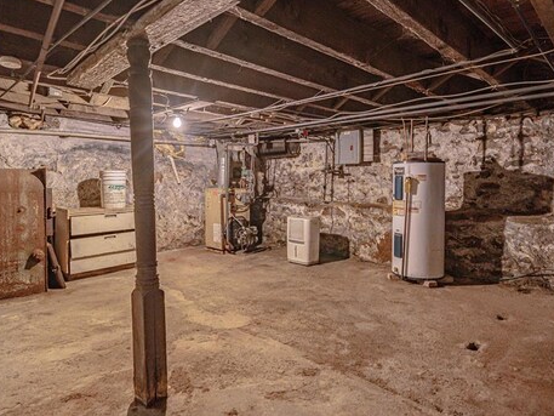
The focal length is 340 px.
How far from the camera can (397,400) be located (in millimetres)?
2117

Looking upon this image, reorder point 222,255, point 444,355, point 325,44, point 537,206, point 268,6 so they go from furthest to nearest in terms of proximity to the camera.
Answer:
point 222,255, point 537,206, point 444,355, point 325,44, point 268,6

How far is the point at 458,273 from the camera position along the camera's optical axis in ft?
15.6

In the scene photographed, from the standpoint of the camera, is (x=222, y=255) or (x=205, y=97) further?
(x=222, y=255)

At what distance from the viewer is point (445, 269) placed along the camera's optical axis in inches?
191

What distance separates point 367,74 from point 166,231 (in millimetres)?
4308

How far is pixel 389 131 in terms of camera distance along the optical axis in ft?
17.6

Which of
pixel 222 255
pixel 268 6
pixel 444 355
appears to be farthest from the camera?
pixel 222 255

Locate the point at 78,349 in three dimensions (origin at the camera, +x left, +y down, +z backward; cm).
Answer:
(153, 108, -258)

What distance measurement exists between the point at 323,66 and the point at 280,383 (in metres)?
2.55

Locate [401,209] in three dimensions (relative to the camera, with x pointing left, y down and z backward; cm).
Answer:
(-155, 0, -439)

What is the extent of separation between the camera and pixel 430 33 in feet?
6.73

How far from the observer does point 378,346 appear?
109 inches

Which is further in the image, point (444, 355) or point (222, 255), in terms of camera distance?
point (222, 255)

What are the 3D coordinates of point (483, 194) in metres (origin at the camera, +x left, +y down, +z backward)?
(-2.70, -0.19, -4.66)

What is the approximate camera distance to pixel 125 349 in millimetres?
2605

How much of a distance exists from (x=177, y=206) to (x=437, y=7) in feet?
16.9

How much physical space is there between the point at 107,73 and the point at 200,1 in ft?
3.93

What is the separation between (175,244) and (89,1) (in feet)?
16.2

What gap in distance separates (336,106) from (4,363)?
13.2 feet

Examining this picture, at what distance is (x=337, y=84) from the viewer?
3226 mm

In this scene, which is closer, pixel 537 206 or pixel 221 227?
pixel 537 206

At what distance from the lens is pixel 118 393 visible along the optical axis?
210 cm
